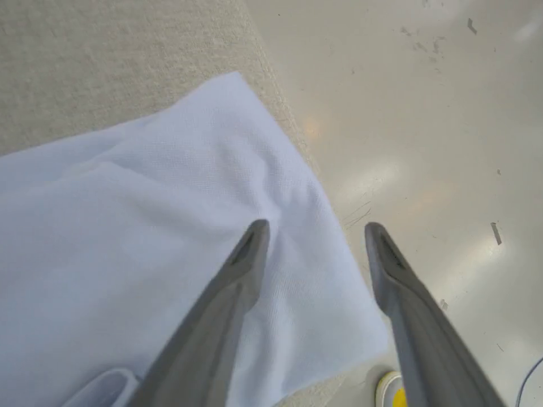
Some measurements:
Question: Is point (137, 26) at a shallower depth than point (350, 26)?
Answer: Yes

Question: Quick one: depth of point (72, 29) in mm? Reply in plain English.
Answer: In camera coordinates, point (72, 29) has a depth of 150 mm.

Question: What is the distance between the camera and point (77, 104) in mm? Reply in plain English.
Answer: Relative to the camera, point (77, 104) sits at a depth of 149 mm.

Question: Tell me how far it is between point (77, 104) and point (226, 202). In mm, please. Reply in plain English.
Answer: From point (77, 104) to point (226, 202) it is 88 mm.

